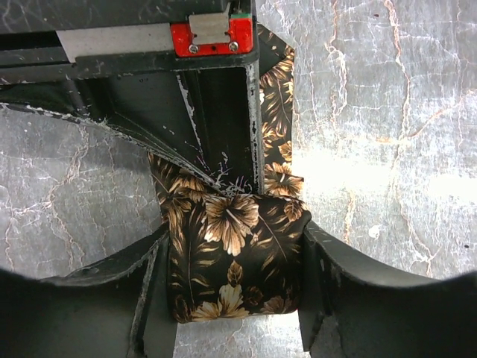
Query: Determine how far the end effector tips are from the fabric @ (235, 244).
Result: 3.9 cm
